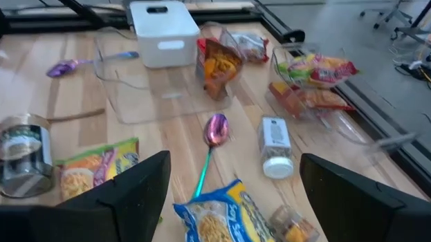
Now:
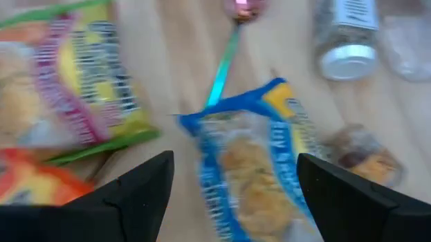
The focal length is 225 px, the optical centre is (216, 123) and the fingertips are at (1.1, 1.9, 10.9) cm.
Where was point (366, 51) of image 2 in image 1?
[285, 160]
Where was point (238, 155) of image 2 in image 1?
[208, 226]
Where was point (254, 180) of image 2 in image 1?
out of view
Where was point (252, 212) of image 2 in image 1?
out of view
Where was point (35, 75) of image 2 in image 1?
[93, 186]
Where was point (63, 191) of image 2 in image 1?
out of view
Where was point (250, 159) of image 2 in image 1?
[216, 228]
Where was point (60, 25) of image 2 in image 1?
[107, 157]
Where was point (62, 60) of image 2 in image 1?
[108, 176]
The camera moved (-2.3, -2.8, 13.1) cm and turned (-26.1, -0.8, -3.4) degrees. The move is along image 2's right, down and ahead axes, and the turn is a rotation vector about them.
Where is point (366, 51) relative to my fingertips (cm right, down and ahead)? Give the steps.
In image 1: (285, 160)
Lens distortion: small
Without the rotation = (285, 160) rotated by (26.1, 0.8, 3.4) degrees = (291, 60)
Parallax in x = 291 - 366 = -75 px
Pixels from centre = 291 - 216 = 75 px
Depth = (focal length * move right - pixels from centre * move ahead) / parallax = (225 * (-2.3) - 75 * 13.1) / (-75) = (-517.5 - 982.5) / (-75) = -1500 / (-75) = 20.0 cm
Right of the camera: about 13.5 cm
Down from the camera: about -6.5 cm
From the fingertips = (right, down, depth) - fingertips = (13.5, -6.5, 20.0) - (1.1, 1.9, 10.9) = (12.4, -8.4, 9.1) cm
Between the fingers? no
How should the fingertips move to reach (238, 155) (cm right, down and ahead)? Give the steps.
In image 1: (208, 226)
Lens distortion: small
Without the rotation = (208, 226) rotated by (26.1, 0.8, 3.4) degrees = (209, 117)
Parallax in y = 117 - 155 = -38 px
Pixels from centre = 117 - 123 = -6 px
Depth = (focal length * move down - pixels from centre * move ahead) / parallax = (225 * (-2.8) - (-6) * 13.1) / (-38) = (-630 - (-78.6)) / (-38) = -551.4 / (-38) = 14.5 cm
Right of the camera = (x - centre x) * depth / focal length = (238 - 216) * 14.5 / 225 = 1.4 cm
Down from the camera = (y - centre y) * depth / focal length = (155 - 123) * 14.5 / 225 = 2.1 cm
From the fingertips = (right, down, depth) - fingertips = (1.4, 2.1, 14.5) - (1.1, 1.9, 10.9) = (0.3, 0.2, 3.6) cm
Between the fingers? no
